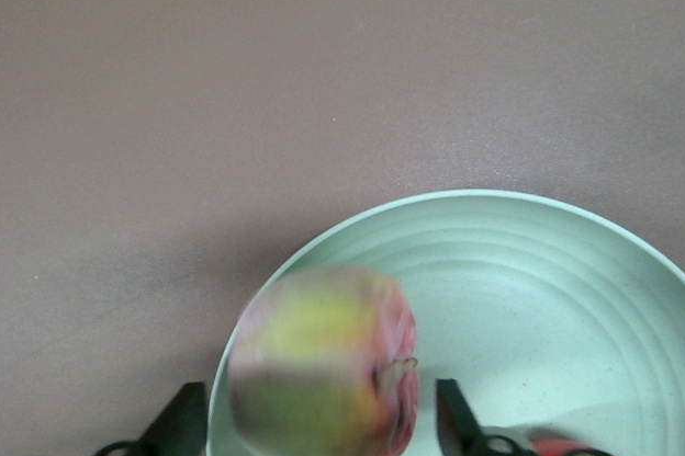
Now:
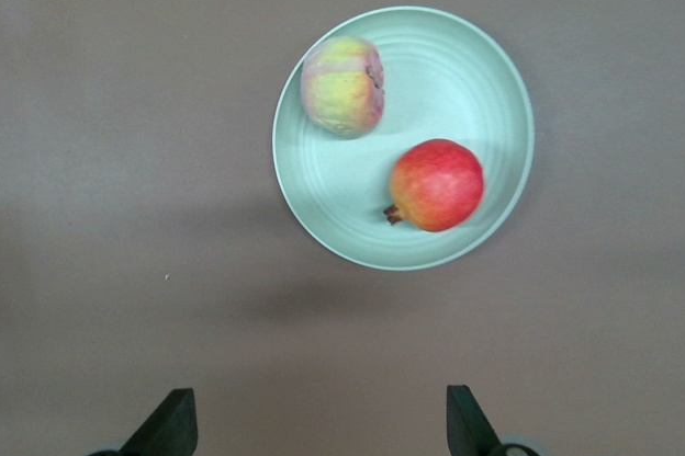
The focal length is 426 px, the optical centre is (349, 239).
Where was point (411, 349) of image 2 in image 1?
out of view
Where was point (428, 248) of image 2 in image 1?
out of view
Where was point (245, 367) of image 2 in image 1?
out of view
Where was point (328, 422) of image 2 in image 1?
out of view
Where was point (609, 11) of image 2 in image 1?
out of view
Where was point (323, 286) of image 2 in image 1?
out of view
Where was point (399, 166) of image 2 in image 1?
out of view
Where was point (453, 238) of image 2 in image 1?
out of view
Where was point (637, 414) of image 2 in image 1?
out of view
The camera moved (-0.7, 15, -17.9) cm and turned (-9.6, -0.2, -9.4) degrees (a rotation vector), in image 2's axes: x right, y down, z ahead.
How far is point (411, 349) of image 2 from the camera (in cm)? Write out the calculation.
Match in image 1: out of view, so can't triangulate
Depth by eye ≈ 42.3 cm
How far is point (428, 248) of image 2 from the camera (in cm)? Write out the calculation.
Match in image 1: out of view, so can't triangulate
Depth by eye ≈ 39.1 cm
